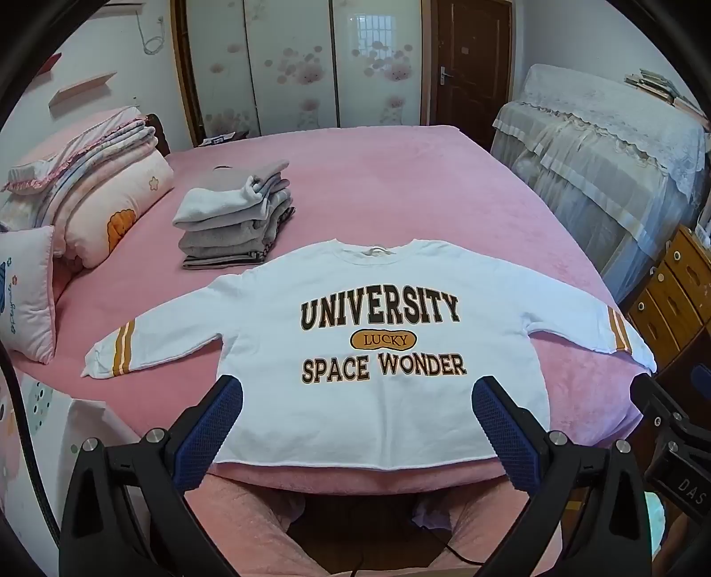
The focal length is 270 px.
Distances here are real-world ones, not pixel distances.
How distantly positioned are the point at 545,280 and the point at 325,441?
508 mm

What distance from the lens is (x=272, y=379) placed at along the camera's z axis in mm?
369

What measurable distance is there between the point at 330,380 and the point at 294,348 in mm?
80

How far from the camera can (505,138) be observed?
1.516m

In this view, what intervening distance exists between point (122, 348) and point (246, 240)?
35.4cm

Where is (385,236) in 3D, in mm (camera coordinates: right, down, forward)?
(69, -143, 594)

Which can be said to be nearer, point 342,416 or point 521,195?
point 342,416

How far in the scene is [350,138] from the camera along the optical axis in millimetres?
1226

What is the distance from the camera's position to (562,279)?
0.472 m

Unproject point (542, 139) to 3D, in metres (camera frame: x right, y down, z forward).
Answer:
(1.086, -0.935, 1.086)

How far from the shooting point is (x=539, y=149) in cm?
112.4

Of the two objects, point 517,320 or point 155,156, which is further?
point 155,156

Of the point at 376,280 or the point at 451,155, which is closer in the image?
the point at 376,280

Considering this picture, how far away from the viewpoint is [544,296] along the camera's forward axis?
436 mm

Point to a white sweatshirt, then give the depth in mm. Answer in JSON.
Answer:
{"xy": [382, 400], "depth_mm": 338}

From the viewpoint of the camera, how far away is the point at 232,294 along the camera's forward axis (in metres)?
0.485

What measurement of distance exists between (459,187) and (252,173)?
1.978 ft

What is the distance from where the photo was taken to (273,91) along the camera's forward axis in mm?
1720
